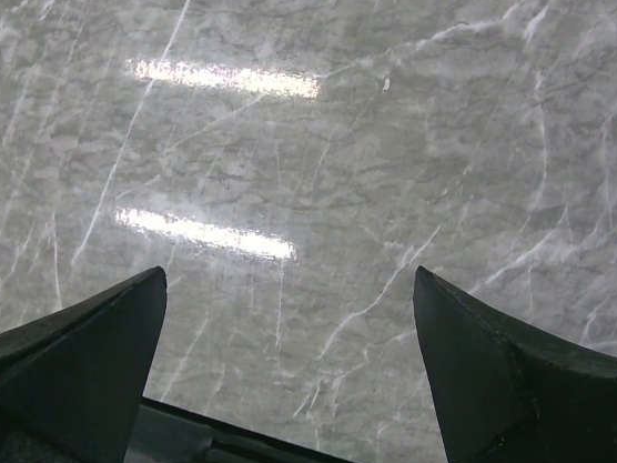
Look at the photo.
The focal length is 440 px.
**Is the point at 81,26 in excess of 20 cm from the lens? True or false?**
True

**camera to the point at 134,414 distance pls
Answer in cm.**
Somewhere near 12.4 cm.

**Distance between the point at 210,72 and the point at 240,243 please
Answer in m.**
Roughly 0.127 m in a straight line.

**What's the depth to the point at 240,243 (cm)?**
The point at 240,243 sits about 33.0 cm away.

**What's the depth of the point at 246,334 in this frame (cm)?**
34.2 cm or so.

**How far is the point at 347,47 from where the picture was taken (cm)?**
It's 28.8 cm away.

